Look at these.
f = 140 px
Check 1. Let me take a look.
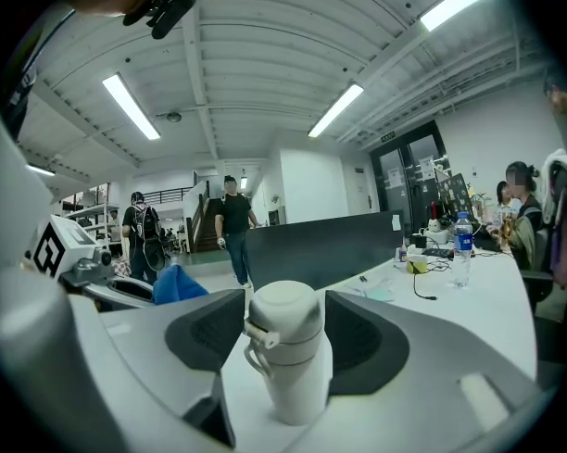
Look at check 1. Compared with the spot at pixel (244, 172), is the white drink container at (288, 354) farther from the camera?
no

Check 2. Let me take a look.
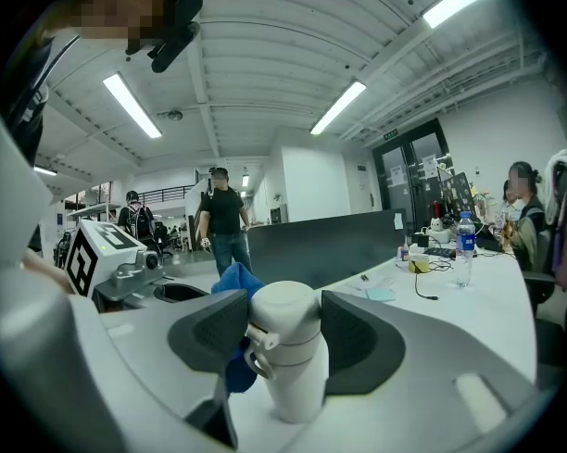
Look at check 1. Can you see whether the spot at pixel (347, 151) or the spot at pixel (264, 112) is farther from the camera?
spot at pixel (347, 151)

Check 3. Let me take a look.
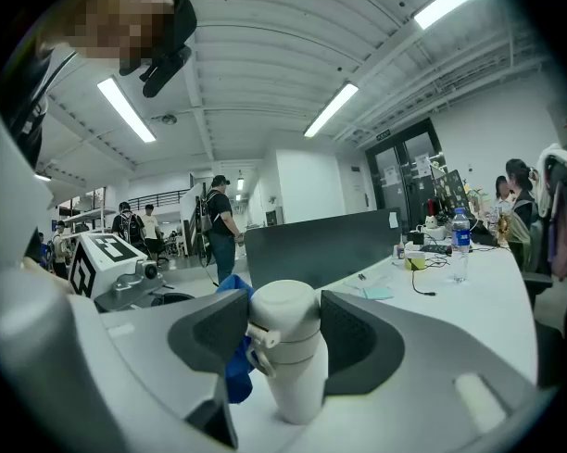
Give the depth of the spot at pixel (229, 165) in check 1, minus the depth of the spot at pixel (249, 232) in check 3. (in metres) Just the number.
3.27

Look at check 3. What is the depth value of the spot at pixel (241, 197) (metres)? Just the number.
4.23

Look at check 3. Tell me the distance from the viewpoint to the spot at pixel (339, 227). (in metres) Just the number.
0.49

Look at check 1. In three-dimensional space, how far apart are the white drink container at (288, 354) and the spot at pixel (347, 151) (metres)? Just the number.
3.91

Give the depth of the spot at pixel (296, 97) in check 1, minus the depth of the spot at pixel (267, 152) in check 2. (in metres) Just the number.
-1.61

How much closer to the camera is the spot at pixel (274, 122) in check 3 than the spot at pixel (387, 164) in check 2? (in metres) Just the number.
0.68

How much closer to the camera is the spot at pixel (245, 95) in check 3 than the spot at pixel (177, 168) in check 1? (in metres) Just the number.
1.28

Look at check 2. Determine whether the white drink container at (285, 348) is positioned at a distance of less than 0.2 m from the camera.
yes

